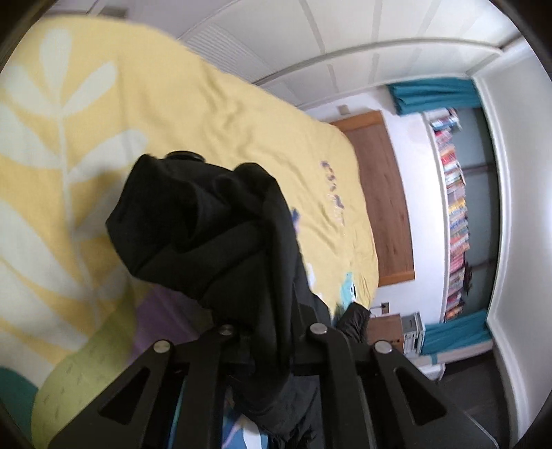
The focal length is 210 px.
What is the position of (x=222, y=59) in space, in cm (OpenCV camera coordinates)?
(-19.6, -66.2, 59.9)

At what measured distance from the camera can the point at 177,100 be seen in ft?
0.516

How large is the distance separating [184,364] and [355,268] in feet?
2.935

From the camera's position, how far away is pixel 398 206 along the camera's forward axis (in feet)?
4.771

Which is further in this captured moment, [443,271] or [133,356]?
[443,271]

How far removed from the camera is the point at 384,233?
5.087ft

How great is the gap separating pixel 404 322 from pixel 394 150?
1.667 m

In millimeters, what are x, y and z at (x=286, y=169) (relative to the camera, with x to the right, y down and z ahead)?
(23, -108, 352)

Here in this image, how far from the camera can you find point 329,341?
0.068m

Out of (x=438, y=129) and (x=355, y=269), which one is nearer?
(x=355, y=269)

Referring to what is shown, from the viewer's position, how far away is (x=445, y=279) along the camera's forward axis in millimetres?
1530

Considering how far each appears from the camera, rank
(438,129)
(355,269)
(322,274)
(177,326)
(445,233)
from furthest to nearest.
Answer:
(445,233) > (438,129) > (355,269) > (322,274) > (177,326)

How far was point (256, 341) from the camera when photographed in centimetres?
7.2

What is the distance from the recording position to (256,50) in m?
0.607

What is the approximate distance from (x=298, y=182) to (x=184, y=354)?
1.207ft

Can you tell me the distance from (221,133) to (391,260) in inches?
70.31

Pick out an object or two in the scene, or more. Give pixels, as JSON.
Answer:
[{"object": "sleeve", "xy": [206, 225]}]

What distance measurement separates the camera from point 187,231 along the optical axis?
0.084 metres
